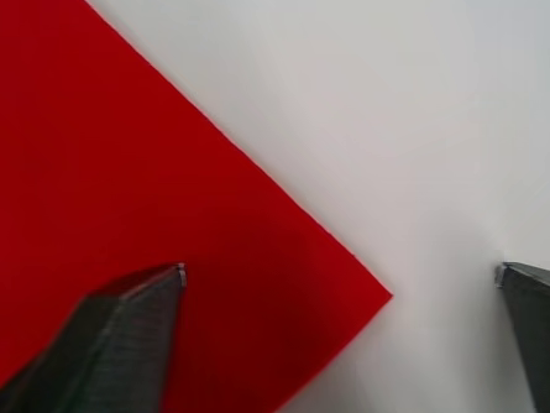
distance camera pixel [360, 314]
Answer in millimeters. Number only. 99
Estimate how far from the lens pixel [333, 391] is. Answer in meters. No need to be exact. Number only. 0.10
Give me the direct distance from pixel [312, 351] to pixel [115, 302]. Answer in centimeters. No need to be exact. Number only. 4
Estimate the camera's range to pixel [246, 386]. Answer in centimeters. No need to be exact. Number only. 9
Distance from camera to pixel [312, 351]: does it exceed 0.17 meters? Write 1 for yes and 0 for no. 0
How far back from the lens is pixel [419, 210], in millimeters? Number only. 103
